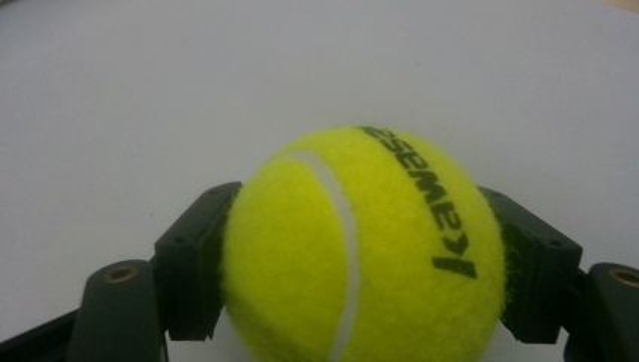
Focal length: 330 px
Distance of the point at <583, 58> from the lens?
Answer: 18 cm
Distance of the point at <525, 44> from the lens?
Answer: 19 cm
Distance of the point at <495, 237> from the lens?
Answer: 7 cm
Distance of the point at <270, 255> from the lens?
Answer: 6 cm
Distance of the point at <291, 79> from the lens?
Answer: 18 cm
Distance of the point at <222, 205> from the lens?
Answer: 8 cm
